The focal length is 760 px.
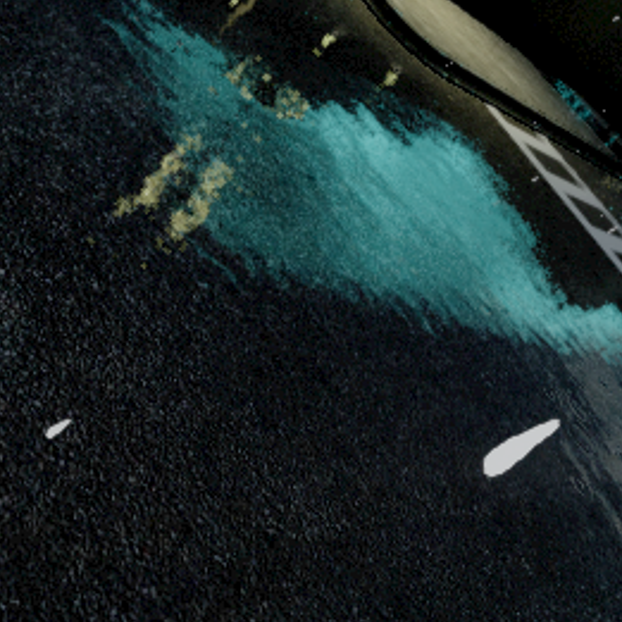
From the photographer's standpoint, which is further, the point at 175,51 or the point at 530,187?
the point at 530,187

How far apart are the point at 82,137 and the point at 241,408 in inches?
79.9

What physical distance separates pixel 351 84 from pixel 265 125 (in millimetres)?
3084

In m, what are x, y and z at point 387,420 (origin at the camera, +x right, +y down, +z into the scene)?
(0.50, 0.65, 5.32)

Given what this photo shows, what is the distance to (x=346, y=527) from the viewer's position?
4.42 metres

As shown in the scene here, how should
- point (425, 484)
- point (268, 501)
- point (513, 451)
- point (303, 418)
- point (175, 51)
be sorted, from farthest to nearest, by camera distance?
1. point (175, 51)
2. point (425, 484)
3. point (303, 418)
4. point (268, 501)
5. point (513, 451)

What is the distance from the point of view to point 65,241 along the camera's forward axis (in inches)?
165

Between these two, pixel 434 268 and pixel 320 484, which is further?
pixel 434 268

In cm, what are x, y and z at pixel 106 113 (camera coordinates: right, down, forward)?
(-145, -141, 521)

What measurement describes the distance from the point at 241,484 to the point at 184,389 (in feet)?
1.80

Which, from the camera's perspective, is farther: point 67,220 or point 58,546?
point 67,220

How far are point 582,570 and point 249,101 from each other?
4.62m

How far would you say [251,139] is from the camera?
655 cm

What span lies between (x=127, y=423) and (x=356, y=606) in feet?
4.71

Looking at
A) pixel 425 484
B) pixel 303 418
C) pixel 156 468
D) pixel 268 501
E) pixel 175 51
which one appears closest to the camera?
pixel 156 468

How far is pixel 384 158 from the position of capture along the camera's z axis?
8.62m

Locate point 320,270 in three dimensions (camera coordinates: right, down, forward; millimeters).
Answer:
(71, -355, 5943)

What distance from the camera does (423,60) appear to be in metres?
13.4

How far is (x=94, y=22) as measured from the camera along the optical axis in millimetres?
5894

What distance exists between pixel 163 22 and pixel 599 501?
564cm

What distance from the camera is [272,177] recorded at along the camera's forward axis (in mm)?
6371

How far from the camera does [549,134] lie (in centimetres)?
1731

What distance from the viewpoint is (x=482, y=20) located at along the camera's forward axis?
102ft
